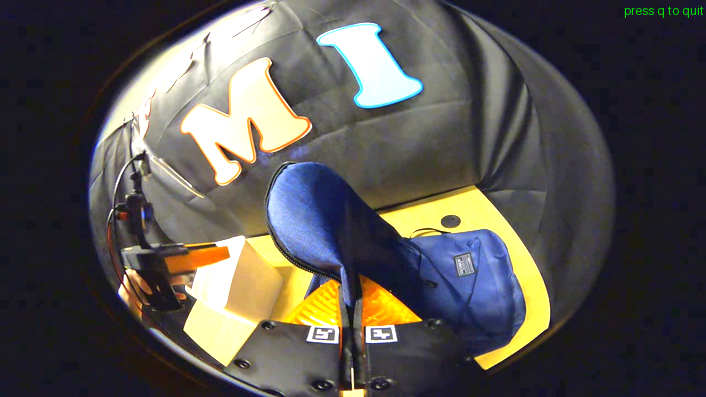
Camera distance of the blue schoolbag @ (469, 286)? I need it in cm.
21.5 centimeters.
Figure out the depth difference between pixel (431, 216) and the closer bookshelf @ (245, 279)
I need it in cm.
12.3 centimeters.
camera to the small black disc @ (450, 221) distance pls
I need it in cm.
40.5 centimeters.
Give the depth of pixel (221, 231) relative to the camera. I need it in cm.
58.5 centimeters.
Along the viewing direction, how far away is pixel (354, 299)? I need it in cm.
9.7 centimeters.
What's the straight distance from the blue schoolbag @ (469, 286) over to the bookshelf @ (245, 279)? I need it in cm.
46.4 centimeters.
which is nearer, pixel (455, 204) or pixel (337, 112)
Pixel (337, 112).
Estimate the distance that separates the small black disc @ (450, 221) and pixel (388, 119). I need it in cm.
32.3 centimeters.
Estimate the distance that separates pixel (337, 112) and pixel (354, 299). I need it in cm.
39.6 centimeters.
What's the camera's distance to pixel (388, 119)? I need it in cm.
35.1 centimeters.
